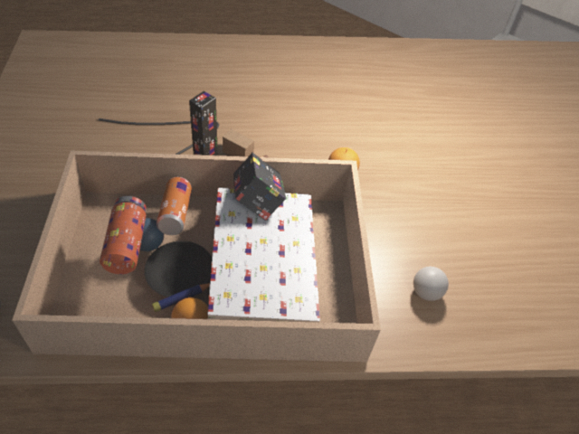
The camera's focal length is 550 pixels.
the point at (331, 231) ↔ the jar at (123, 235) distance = 17.6 inches
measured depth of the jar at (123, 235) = 37.9 inches
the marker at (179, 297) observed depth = 39.1 inches
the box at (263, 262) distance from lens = 39.7 inches
